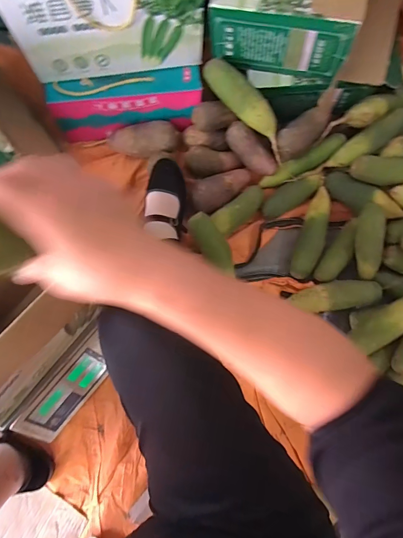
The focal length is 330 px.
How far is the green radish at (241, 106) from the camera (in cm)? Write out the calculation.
Edges: (202, 71), (279, 155)
True size ≈ 24.7 cm
Size in the image = √((279 − 202)² + (155 − 71)²) = 114 px
Distance from the camera = focal length × true size / size in the image = 330 × 24.7 / 114 = 71.5 cm
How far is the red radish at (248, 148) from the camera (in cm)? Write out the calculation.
Edges: (230, 124), (271, 174)
True size ≈ 14.6 cm
Size in the image = √((271 − 230)² + (174 − 124)²) = 65 px
Distance from the camera = focal length × true size / size in the image = 330 × 14.6 / 65 = 74.1 cm
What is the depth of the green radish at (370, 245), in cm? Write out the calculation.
Edges: (372, 202), (367, 279)
True size ≈ 16.5 cm
Size in the image = √((372 − 367)² + (279 − 202)²) = 77 px
Distance from the camera = focal length × true size / size in the image = 330 × 16.5 / 77 = 70.7 cm
